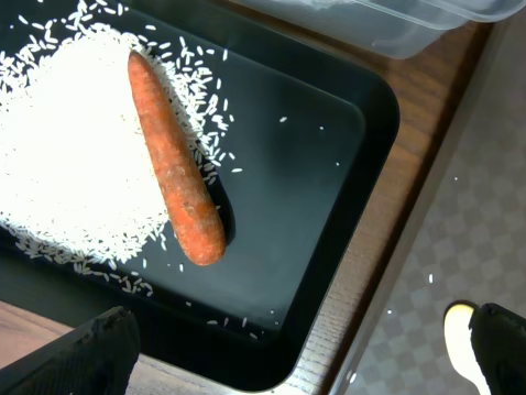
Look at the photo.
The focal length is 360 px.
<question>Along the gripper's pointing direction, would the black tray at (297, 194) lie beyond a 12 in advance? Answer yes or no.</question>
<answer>No.</answer>
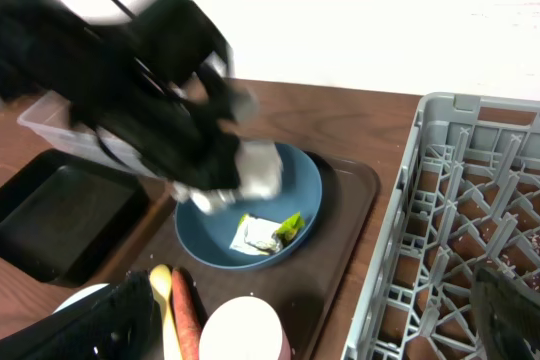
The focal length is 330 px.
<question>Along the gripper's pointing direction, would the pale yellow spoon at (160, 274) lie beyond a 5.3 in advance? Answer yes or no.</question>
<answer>Yes.</answer>
